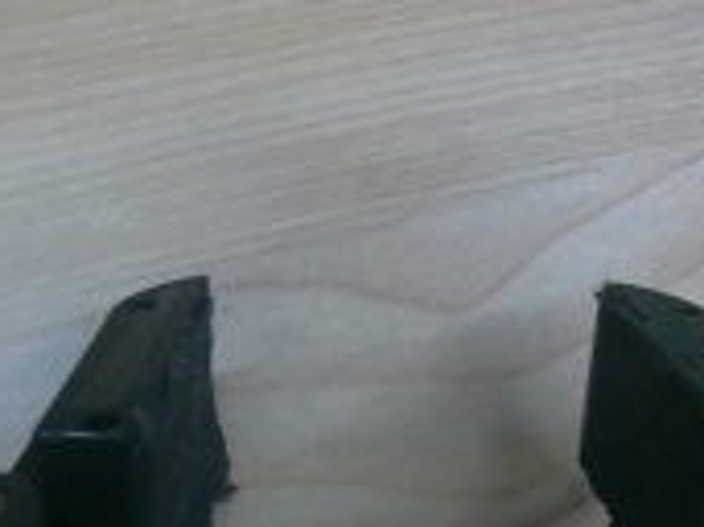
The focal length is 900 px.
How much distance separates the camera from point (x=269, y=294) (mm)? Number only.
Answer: 118
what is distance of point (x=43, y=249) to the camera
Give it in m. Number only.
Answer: 0.117
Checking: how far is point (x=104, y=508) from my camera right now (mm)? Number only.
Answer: 69
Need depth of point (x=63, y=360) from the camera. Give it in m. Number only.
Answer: 0.110
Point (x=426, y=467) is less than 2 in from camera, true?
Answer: no
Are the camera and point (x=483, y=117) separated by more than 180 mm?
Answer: no
